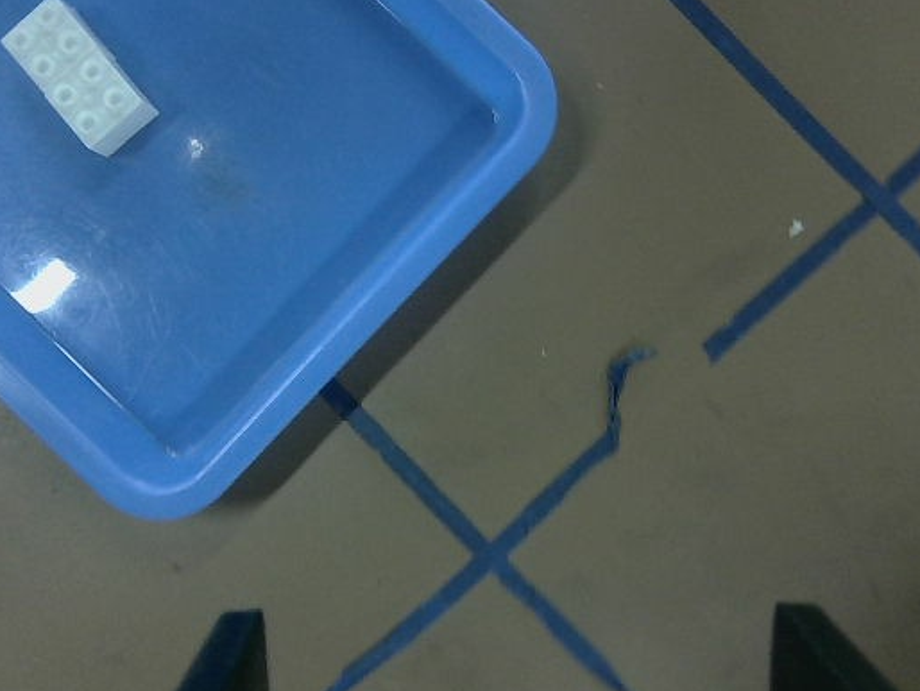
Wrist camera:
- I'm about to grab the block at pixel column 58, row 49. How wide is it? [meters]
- 0.035 m
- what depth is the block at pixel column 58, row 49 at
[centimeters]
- 36.5 cm
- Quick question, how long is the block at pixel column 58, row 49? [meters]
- 0.068 m
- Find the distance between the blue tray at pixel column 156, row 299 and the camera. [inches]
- 15.1 in
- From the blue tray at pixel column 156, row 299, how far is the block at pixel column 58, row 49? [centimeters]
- 11.8 cm
